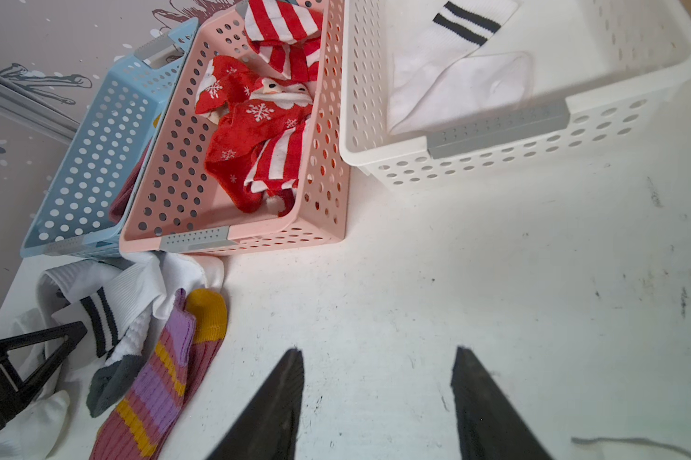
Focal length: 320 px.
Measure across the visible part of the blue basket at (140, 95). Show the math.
True size ≈ 30.4 cm
Edges: (68, 254), (177, 27)
Size in pixels = √((177 - 68)² + (254 - 27)²) = 252 px
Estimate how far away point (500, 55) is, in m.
0.30
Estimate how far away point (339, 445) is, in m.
0.23
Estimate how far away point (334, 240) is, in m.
0.29
